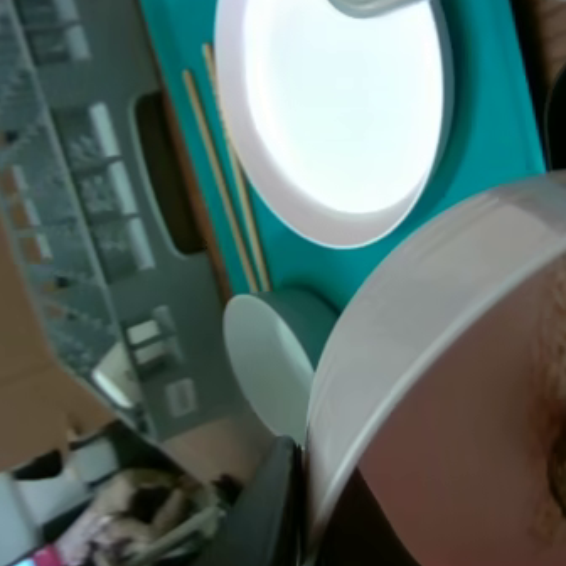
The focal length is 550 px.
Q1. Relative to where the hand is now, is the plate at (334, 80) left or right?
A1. The lateral correction needed for the plate at (334, 80) is to the right.

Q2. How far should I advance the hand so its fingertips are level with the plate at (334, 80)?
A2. The approach depth from the fingertips to the plate at (334, 80) is about 9.8 in.

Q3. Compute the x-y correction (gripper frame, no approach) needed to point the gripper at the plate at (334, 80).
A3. To center the plate at (334, 80) on the tool axis, the gripper moves 0.6 in right and 1.6 in up.

